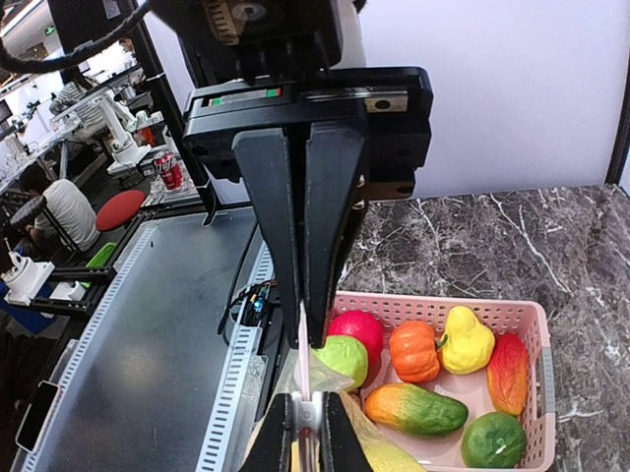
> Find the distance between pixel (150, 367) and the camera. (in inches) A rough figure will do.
20 in
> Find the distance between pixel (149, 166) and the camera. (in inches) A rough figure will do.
46 in
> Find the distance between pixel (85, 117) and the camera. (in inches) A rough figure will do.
102 in
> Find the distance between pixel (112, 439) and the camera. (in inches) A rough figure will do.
16 in
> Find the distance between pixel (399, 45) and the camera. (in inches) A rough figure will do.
20 in
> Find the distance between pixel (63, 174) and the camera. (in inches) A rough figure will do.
111 in
